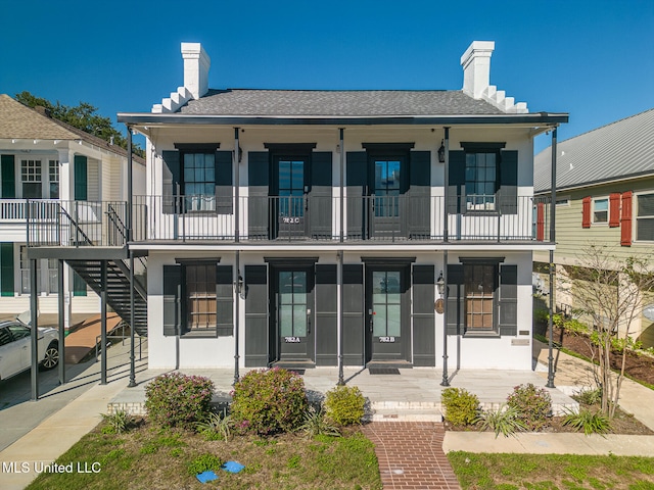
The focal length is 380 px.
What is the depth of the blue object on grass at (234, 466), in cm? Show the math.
Edge pixels: (221, 465), (244, 468)
Real span ≈ 34.2 cm
Span in pixels = √((244 − 221)² + (468 − 465)²) = 23 px
Distance from the camera = focal length × real span / span in pixels = 380 × 34.2 / 23 = 565.0 cm
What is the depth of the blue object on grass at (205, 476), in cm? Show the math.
Edge pixels: (197, 479), (216, 473)
Real span ≈ 28.5 cm
Span in pixels = √((216 − 197)² + (479 − 473)²) = 20 px
Distance from the camera = focal length × real span / span in pixels = 380 × 28.5 / 20 = 541.5 cm
